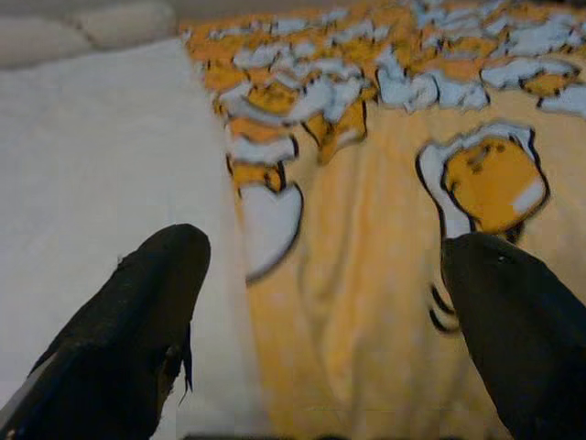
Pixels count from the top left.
Question: Tell me if the surface at column 366, row 172 is nearer to the camera than 0.2 meters. Answer yes or no.
Answer: No

Question: Tell me if the surface at column 204, row 153 is nearer to the camera than 0.3 meters. Answer yes or no.
Answer: No

Question: Tell me if the surface at column 190, row 243 is nearer to the camera than 0.2 meters. Answer yes or no.
Answer: Yes

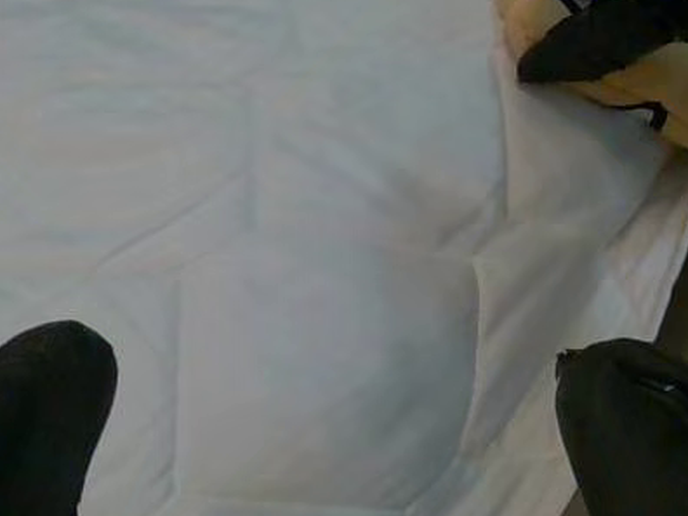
Question: Tell me if the surface at column 662, row 61 is nearer to the camera than 0.1 meters. Answer yes or no.
Answer: No

Question: Tell me if the surface at column 516, row 332 is nearer to the camera than 0.7 meters. Answer yes or no.
Answer: Yes

Question: Tell me if the surface at column 336, row 483 is nearer to the camera than 0.1 meters. Answer yes or no.
Answer: No

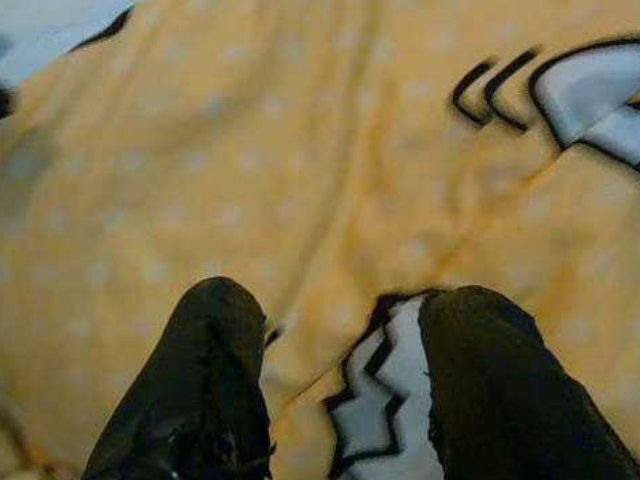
Question: Tell me if the surface at column 482, row 333 is nearer to the camera than 0.05 meters. Answer yes or no.
Answer: No

Question: Tell me if the surface at column 98, row 210 is nearer to the camera than 0.11 meters. Answer yes or no.
Answer: No

Question: Tell me if the surface at column 637, row 288 is nearer to the camera than 0.5 meters. Answer yes or no.
Answer: Yes

